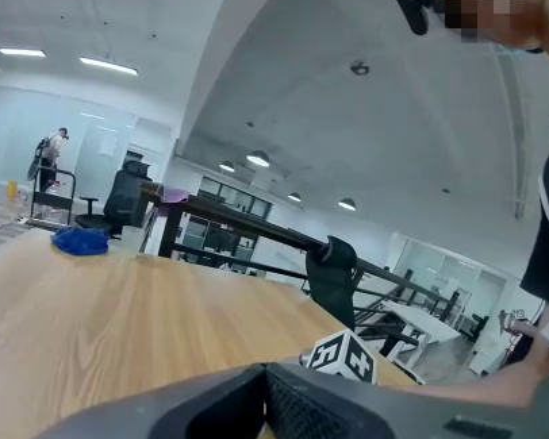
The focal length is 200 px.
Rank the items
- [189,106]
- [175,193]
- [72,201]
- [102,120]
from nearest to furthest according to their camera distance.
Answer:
[175,193]
[72,201]
[189,106]
[102,120]

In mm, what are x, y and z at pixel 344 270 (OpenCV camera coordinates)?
(405, 285, 1125)

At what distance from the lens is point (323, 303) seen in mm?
961

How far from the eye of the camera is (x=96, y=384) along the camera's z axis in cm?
15.9

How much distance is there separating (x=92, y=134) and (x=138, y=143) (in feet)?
3.69

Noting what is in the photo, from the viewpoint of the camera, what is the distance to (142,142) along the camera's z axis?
14.820ft

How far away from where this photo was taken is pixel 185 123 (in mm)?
3397

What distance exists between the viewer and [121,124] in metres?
4.00

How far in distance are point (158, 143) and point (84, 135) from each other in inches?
70.80

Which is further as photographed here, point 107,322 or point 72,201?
point 72,201

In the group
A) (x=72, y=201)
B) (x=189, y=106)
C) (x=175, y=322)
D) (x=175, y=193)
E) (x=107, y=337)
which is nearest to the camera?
(x=107, y=337)

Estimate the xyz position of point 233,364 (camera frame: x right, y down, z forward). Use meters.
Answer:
(-0.078, 0.277, 0.324)

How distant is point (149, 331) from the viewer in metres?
0.32

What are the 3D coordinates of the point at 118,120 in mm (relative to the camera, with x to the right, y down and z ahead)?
(-3532, -2486, 3949)

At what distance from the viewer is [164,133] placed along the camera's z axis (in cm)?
467.6

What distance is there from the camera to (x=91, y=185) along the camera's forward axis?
3785 mm

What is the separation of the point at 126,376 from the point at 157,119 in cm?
556.1

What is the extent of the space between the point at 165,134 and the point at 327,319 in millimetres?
5550

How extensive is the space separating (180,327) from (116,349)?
0.497ft

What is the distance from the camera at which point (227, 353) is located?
35.3 cm

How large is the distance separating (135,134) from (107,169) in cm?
110.9

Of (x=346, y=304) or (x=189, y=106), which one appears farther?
(x=189, y=106)
